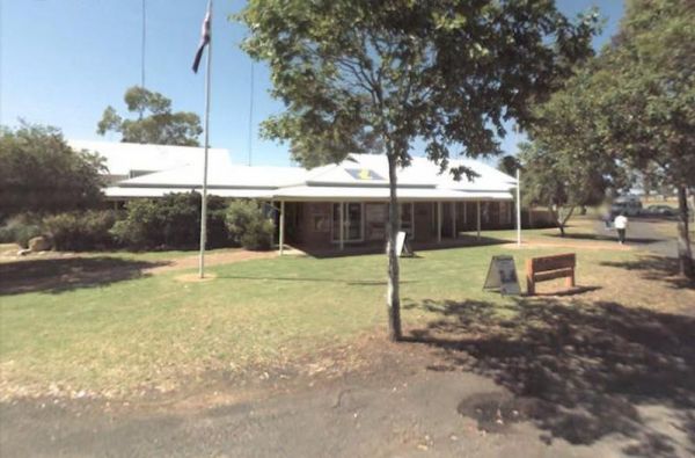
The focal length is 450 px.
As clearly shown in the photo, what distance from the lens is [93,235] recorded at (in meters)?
20.5

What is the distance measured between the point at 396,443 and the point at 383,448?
0.47ft

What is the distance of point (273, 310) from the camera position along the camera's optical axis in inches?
341

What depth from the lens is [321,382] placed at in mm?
5367

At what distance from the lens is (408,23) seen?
211 inches

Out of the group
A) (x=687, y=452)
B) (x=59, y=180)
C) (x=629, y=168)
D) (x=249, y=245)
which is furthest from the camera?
(x=249, y=245)

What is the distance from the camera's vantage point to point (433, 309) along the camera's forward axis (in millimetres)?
8656

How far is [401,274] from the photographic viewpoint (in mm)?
12914

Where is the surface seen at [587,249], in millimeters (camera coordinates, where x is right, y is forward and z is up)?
(10256, 19250, -890)

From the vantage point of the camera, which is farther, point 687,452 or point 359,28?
point 359,28

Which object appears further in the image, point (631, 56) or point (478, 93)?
point (631, 56)

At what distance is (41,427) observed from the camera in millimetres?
4336

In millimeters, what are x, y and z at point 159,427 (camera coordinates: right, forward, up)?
(-1807, 4332, -1902)

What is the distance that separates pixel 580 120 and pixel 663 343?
527cm

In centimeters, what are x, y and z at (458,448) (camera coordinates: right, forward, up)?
(96, 390, -189)

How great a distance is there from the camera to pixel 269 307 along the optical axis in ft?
29.0

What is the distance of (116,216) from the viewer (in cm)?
2144

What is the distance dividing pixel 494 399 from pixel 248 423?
8.48 feet

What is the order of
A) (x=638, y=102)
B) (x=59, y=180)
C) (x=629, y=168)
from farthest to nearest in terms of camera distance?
(x=59, y=180) > (x=629, y=168) > (x=638, y=102)

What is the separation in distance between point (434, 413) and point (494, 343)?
2.48 metres

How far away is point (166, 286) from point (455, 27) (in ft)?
30.1

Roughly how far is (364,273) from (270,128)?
7.30 meters

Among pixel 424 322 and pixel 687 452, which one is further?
pixel 424 322
